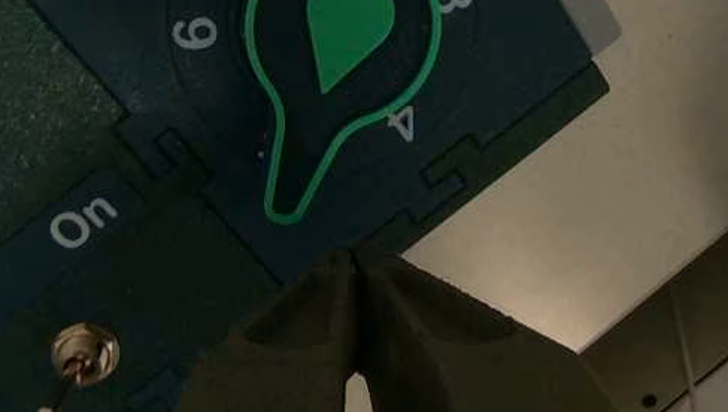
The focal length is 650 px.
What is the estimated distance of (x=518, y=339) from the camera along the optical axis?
0.091m

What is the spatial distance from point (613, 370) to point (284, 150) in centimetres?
38.1

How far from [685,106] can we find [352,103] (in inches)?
7.82

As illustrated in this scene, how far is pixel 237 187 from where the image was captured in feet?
0.520

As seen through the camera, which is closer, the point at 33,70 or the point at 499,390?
the point at 499,390

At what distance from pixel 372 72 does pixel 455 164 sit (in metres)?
0.043

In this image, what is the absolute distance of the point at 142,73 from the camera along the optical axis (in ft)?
0.474

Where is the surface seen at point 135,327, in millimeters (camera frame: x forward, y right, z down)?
(164, -59, 31)

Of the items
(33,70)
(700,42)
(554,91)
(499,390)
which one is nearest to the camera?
(499,390)

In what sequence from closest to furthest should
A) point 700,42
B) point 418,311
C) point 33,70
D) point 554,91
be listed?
point 418,311, point 33,70, point 554,91, point 700,42

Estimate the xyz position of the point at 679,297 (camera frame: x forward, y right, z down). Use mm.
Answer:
(462, 213, 61)

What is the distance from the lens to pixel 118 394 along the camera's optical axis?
0.556 feet

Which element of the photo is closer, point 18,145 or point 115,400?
point 18,145

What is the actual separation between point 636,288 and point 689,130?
74 mm

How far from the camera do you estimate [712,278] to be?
463mm

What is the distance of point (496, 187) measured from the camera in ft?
0.895

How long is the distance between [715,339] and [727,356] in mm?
11

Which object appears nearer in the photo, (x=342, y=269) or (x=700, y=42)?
(x=342, y=269)

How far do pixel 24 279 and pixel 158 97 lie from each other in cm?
5.7

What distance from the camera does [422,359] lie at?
8.7cm

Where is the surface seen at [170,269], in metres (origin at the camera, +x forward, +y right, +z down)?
(0.162, -0.049, 0.016)

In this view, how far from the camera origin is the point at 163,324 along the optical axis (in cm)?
16.6

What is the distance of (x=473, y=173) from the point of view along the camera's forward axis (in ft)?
0.562
